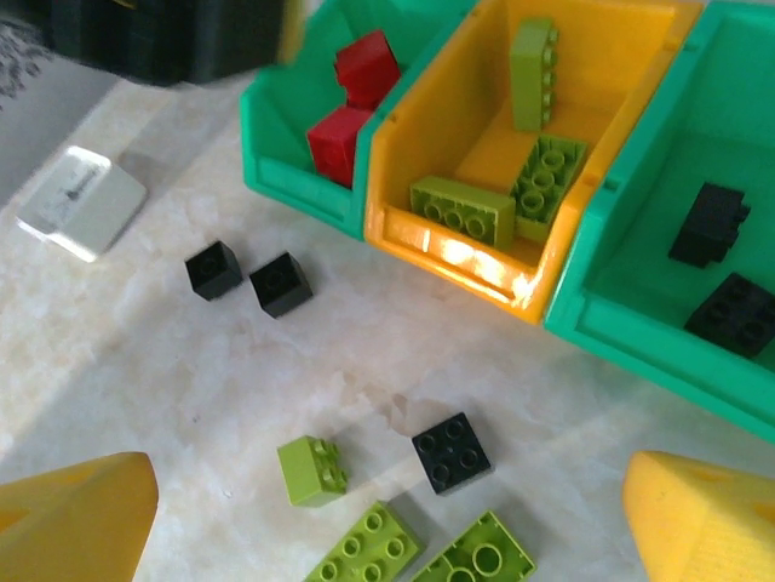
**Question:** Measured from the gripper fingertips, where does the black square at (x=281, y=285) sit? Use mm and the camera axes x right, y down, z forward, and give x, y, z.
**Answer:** (-72, -42, 226)

